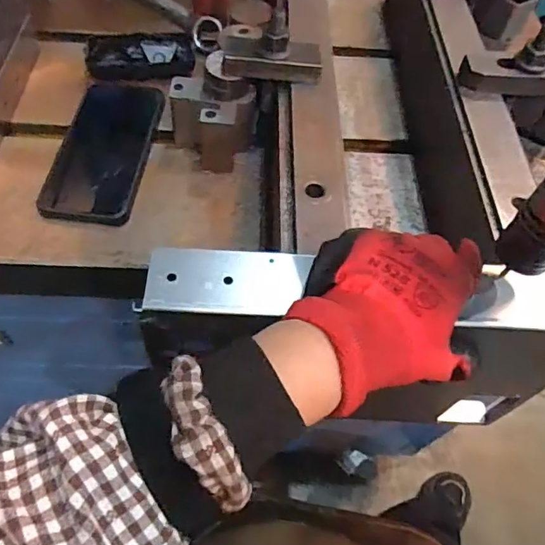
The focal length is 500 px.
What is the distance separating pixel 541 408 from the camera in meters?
1.182

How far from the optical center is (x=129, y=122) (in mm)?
479

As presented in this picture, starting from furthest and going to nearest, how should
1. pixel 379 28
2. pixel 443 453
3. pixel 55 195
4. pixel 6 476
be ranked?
pixel 443 453, pixel 379 28, pixel 55 195, pixel 6 476

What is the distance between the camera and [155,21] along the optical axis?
601 mm

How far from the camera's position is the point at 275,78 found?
1.366 ft

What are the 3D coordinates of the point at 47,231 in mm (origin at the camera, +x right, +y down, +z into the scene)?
(-194, -35, 422)

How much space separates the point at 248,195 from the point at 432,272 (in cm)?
21.5

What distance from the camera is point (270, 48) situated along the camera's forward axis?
0.393 metres

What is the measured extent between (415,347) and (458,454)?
990mm

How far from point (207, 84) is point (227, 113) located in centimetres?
3.9

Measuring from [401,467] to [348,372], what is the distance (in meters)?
0.948

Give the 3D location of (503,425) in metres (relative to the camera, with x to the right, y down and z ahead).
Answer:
(0.525, 0.347, 1.166)

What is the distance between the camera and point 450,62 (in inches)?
17.49

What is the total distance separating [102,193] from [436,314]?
0.973 feet

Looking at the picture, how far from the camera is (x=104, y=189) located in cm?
42.9

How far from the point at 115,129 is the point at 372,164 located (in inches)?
9.86

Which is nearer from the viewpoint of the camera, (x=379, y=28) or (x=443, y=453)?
(x=379, y=28)

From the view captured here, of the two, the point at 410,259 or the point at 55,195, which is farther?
the point at 55,195

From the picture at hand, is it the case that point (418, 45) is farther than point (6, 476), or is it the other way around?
point (418, 45)

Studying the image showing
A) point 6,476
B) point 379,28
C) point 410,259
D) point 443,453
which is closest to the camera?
point 6,476

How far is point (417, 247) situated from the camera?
0.962 ft

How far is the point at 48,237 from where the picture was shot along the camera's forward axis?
419mm

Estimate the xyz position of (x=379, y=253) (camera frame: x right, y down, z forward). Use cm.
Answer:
(6.1, -1.1, 28.9)
